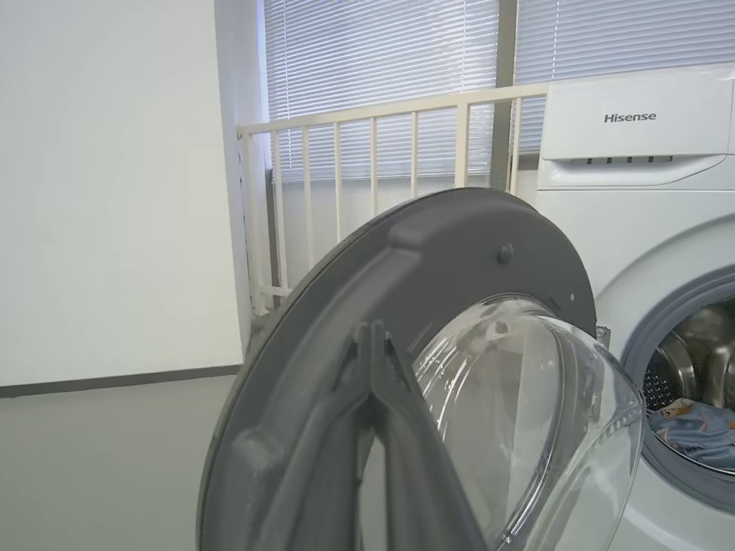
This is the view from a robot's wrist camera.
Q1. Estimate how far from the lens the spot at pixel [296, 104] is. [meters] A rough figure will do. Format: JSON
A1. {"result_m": 1.75}

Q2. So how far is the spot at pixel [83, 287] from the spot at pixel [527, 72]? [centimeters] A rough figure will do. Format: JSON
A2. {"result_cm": 170}

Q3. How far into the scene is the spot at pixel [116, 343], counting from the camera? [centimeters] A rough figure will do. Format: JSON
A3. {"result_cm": 126}

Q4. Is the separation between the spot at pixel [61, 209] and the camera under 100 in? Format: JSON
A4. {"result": true}

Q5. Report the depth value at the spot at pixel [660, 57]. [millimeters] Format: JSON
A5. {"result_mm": 1157}

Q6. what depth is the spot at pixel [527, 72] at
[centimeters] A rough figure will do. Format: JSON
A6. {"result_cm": 135}

